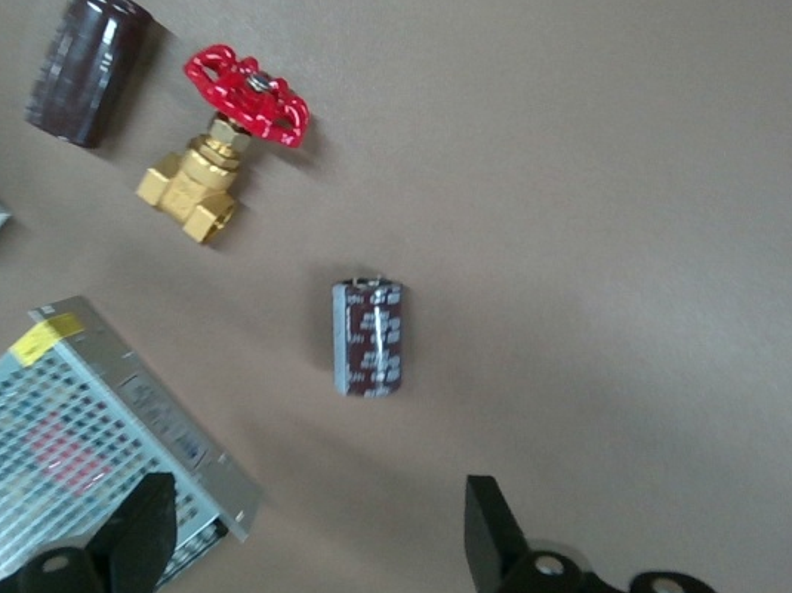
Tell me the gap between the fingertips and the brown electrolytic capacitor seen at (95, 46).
19.6 cm
